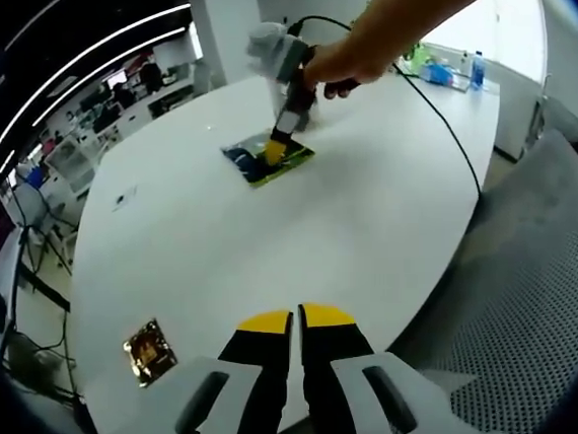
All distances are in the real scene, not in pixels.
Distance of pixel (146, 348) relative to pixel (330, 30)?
3.147 m
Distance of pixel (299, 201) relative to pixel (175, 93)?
2.884 m
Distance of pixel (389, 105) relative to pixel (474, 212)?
0.366 m
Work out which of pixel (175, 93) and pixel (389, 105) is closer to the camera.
pixel (389, 105)
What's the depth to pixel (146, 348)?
0.161 m
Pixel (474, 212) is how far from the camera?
0.204 m
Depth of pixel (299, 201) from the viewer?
0.270 m
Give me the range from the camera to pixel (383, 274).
0.185 m
